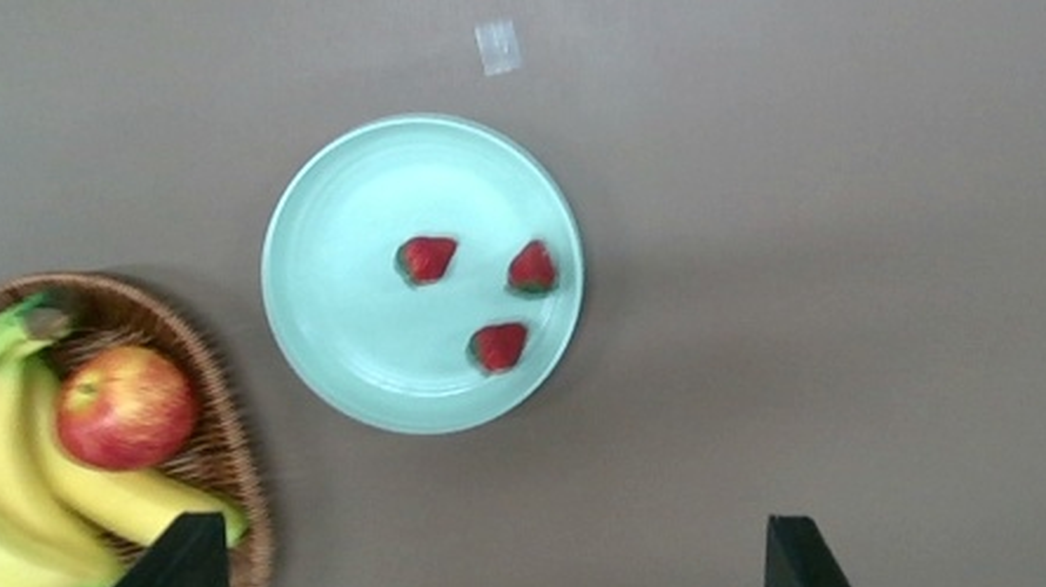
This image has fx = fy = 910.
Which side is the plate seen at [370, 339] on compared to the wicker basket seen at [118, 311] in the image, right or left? right
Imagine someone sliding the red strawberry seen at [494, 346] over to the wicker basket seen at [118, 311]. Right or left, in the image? left
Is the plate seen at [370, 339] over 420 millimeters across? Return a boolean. false
